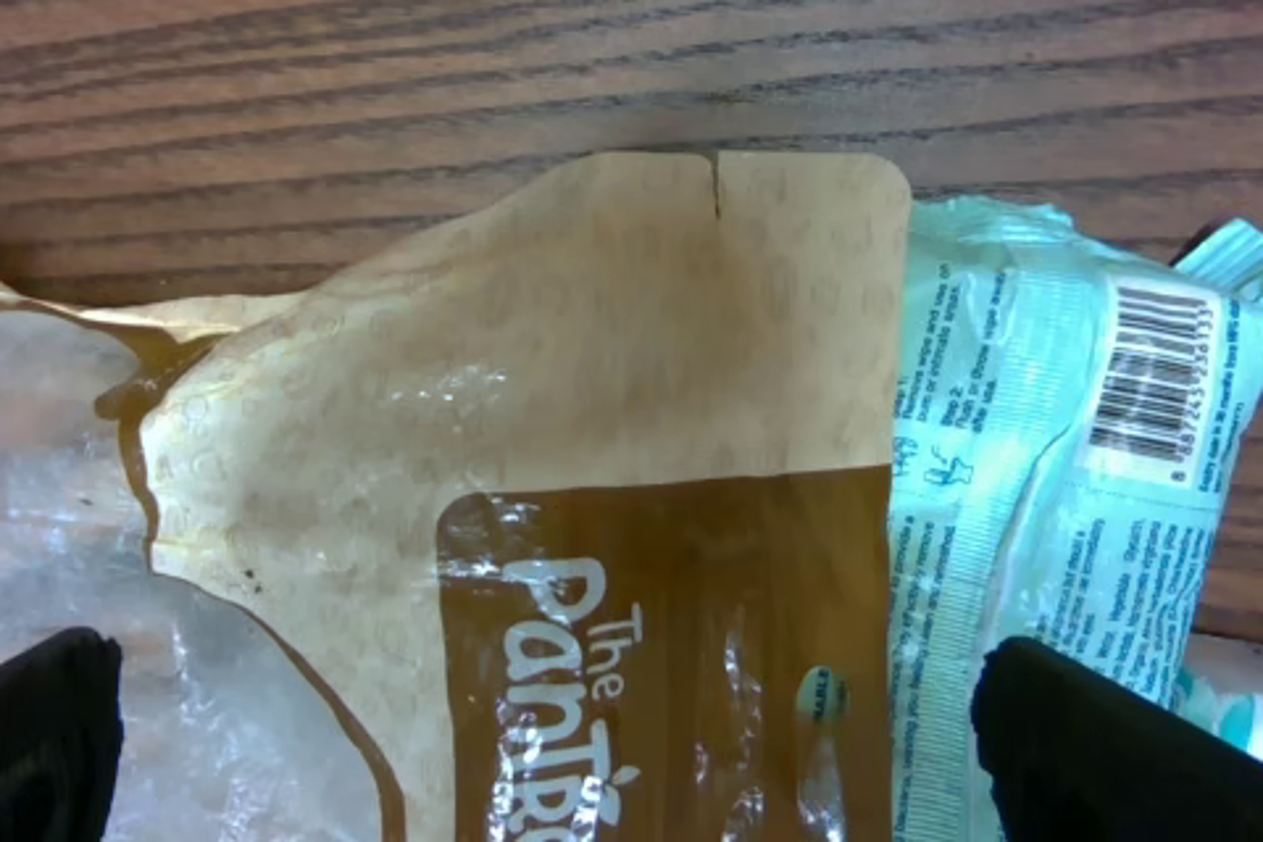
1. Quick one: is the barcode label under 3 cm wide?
yep
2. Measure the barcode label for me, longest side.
2.8 cm
